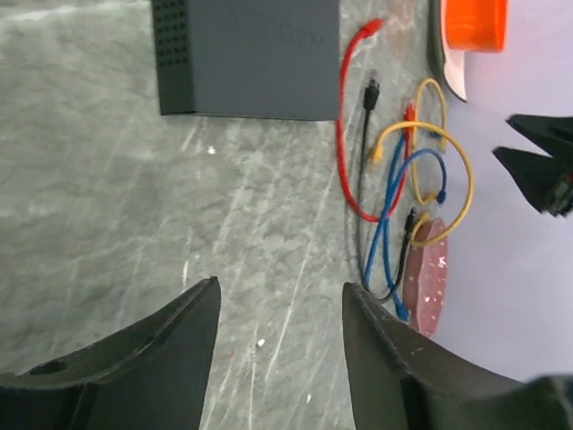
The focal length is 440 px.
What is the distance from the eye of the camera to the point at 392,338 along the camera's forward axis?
9.2 centimetres

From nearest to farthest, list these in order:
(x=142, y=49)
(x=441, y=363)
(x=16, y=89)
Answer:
(x=441, y=363)
(x=16, y=89)
(x=142, y=49)

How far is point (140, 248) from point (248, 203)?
0.089 meters

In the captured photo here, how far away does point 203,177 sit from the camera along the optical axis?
249 mm

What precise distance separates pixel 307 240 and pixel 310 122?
0.310 feet

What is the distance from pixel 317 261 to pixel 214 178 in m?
0.150

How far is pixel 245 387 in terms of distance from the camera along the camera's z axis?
297 mm

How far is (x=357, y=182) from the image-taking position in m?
0.440

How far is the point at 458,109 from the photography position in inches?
31.41

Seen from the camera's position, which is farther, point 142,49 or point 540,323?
point 540,323

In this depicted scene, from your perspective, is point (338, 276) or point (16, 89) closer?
point (16, 89)

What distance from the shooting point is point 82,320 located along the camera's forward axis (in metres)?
0.189

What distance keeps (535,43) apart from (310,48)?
0.636 metres

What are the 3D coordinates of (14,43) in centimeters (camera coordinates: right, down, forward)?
(-9.8, -6.2, 16.1)

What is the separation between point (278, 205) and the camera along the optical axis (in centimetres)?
31.8

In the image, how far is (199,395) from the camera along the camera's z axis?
118 millimetres

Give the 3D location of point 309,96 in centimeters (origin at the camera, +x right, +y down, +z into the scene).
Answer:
(1.5, -7.9, 29.3)

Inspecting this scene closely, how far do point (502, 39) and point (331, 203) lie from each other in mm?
512

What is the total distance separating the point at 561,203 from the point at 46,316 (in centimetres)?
45.3

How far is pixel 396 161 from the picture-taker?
1.769 ft

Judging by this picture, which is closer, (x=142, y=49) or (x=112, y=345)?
(x=112, y=345)

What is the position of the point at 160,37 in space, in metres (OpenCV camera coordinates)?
(-0.059, -0.083, 0.209)

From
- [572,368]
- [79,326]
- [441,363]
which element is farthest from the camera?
[572,368]
